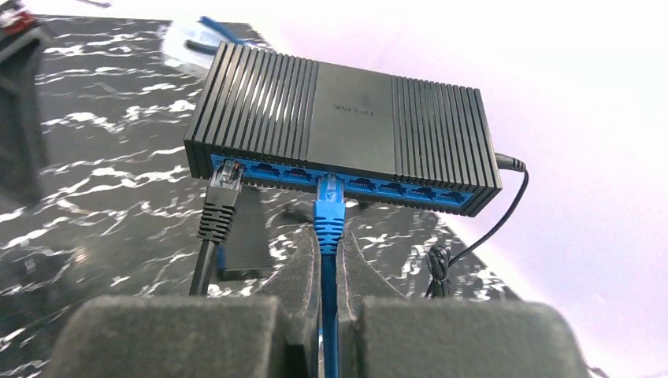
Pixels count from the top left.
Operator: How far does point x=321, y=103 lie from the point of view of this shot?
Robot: 0.153 m
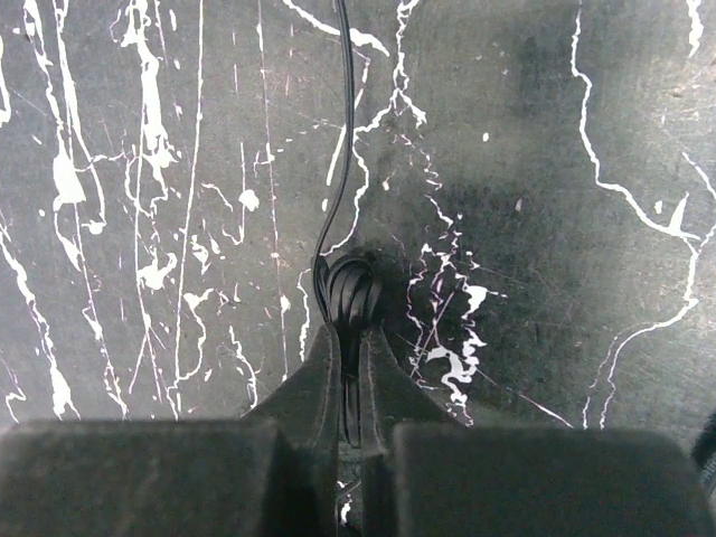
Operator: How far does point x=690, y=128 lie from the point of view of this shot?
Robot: 0.107 m
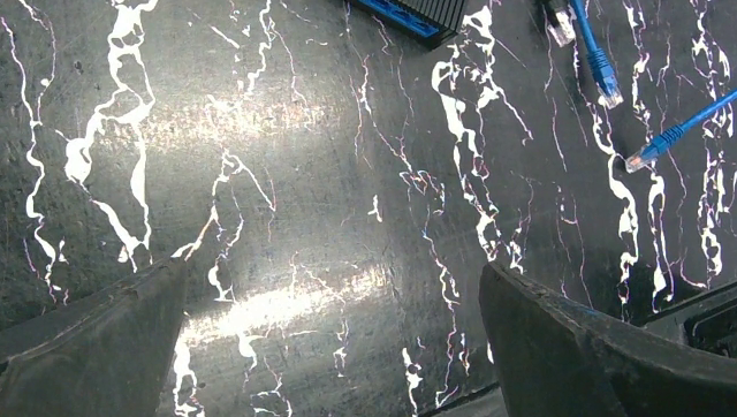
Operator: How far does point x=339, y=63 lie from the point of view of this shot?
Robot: 0.290 m
